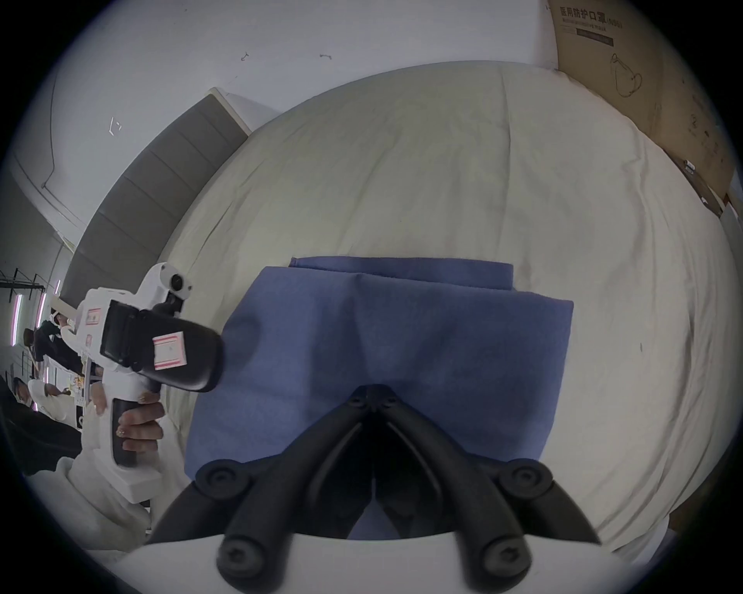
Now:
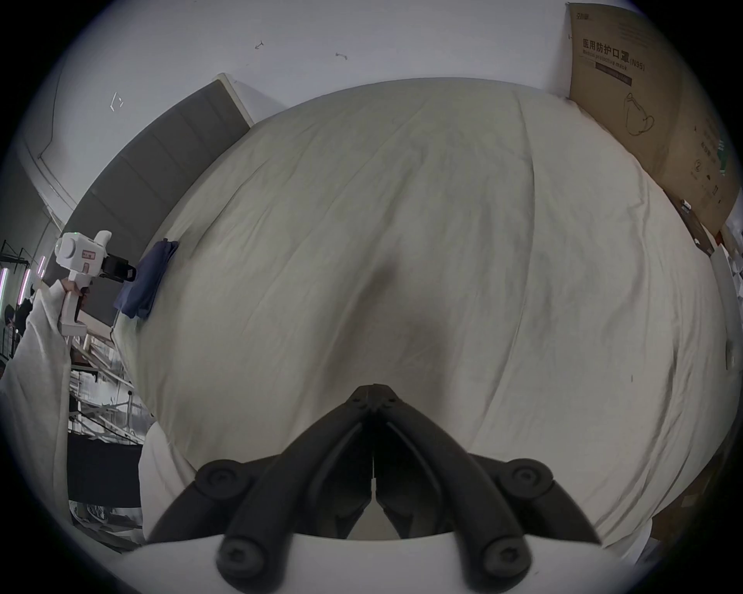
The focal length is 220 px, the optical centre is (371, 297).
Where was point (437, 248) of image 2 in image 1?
[404, 220]
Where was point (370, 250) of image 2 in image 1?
[343, 231]
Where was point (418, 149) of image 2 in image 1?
[394, 133]
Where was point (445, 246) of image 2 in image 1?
[413, 217]
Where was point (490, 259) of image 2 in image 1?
[459, 224]
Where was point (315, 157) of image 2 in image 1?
[301, 155]
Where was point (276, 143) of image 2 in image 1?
[270, 147]
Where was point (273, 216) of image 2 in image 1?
[264, 214]
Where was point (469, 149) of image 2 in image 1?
[444, 124]
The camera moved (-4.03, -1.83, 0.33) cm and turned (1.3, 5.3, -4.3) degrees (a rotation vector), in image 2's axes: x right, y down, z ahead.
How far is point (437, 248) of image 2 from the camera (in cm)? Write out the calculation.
Same point in image 1: (404, 220)
Lens distortion: small
Corrected for the turn = (404, 220) rotated by (-1.3, -5.3, 4.3) degrees = (389, 228)
Disparity in x = 389 - 437 = -48 px
Pixels from centre = 389 - 371 = 18 px
Depth = (focal length × move right - pixels from centre × move ahead) / disparity = (220 × (-4.03) - 18 × 0.33) / (-48) = (-886.6 - 5.94) / (-48) = -892.54 / (-48) = 18.6 cm
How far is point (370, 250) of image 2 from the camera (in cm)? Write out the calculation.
Same point in image 1: (343, 231)
Lens distortion: small
Corrected for the turn = (343, 231) rotated by (-1.3, -5.3, 4.3) degrees = (327, 233)
Disparity in x = 327 - 370 = -43 px
Pixels from centre = 327 - 371 = -44 px
Depth = (focal length × move right - pixels from centre × move ahead) / disparity = (220 × (-4.03) - (-44) × 0.33) / (-43) = (-886.6 - (-14.52)) / (-43) = -872.08 / (-43) = 20.3 cm
